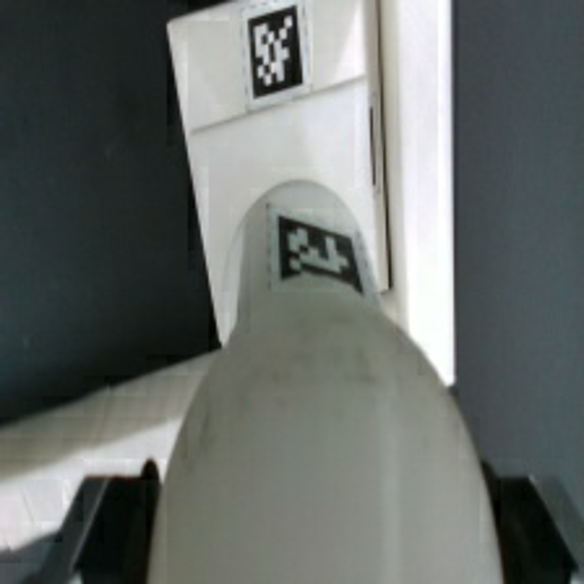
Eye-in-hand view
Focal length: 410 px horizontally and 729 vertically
Can you tell me which is farther away, point (564, 379) or point (361, 155)?
A. point (564, 379)
B. point (361, 155)
Answer: A.
I want to know how far point (384, 233) is from point (139, 418).
A. 12.2 centimeters
B. 21.9 centimeters
C. 6.8 centimeters
D. 3.8 centimeters
Answer: A.
Please give distance of point (45, 108) from point (548, 275).
A. 12.6 centimeters
B. 6.5 centimeters
C. 24.6 centimeters
Answer: C.
From where this photo was taken, how far away is point (548, 275)?
A. 21.3 centimeters
B. 53.3 centimeters
C. 13.5 centimeters
D. 33.7 centimeters
Answer: A.
dist point (509, 152) to point (564, 379)?
A. 4.9 centimeters
B. 8.7 centimeters
Answer: B.
Report the depth value at point (45, 108).
A. 12.3 centimeters
B. 18.1 centimeters
Answer: B.
What's the depth of point (139, 418) in this frame?
A. 42.8 centimeters
B. 18.9 centimeters
C. 64.4 centimeters
D. 28.5 centimeters
Answer: B.
